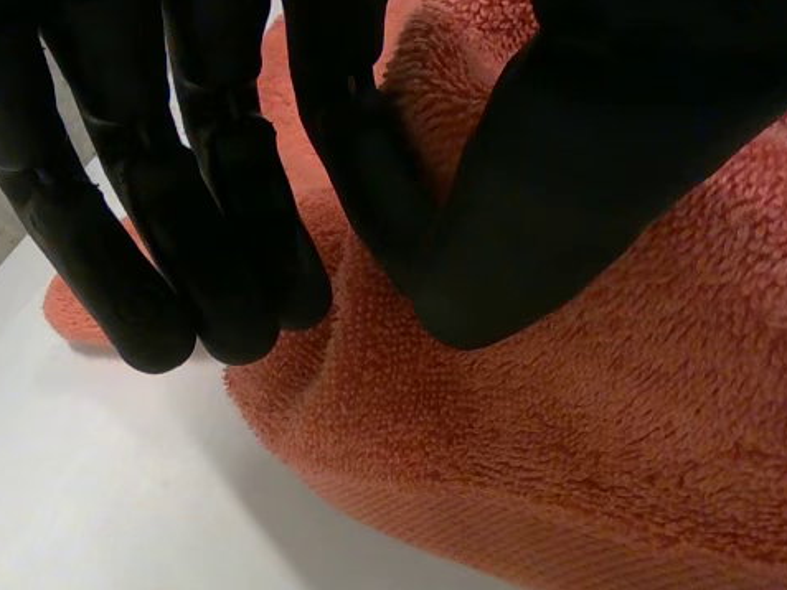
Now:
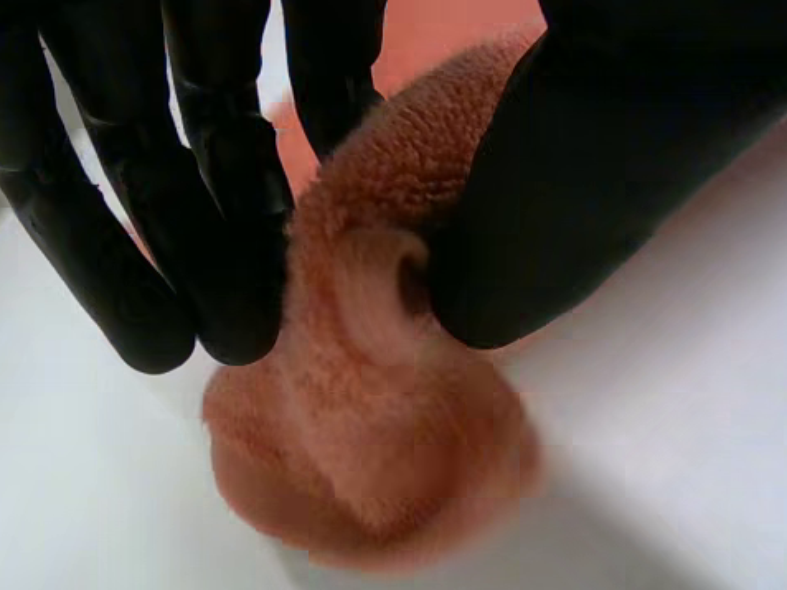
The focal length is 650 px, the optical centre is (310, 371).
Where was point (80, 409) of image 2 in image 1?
[63, 409]
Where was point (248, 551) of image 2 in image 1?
[235, 529]
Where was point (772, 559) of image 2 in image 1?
out of view
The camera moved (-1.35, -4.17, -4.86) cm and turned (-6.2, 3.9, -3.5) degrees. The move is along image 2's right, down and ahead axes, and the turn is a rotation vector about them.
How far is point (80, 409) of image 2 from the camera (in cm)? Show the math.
Same point in image 1: (63, 409)
Lens distortion: small
With the camera's turn undone = (63, 409) rotated by (6.2, -3.9, 3.5) degrees = (11, 322)
Disparity in y = 322 - 409 = -87 px
Pixels from centre = 322 - 371 = -49 px
Depth = (focal length * move down - pixels from centre * move ahead) / disparity = (650 * (-4.17) - (-49) * (-4.86)) / (-87) = (-2710.5 - 238.14) / (-87) = -2948.64 / (-87) = 33.9 cm
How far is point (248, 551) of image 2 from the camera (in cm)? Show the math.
Same point in image 1: (235, 529)
Lens distortion: small
With the camera's turn undone = (235, 529) rotated by (6.2, -3.9, 3.5) degrees = (184, 451)
Disparity in y = 451 - 551 = -100 px
Pixels from centre = 451 - 371 = 80 px
Depth = (focal length * move down - pixels from centre * move ahead) / disparity = (650 * (-4.17) - 80 * (-4.86)) / (-100) = (-2710.5 - (-388.8)) / (-100) = -2321.7 / (-100) = 23.2 cm
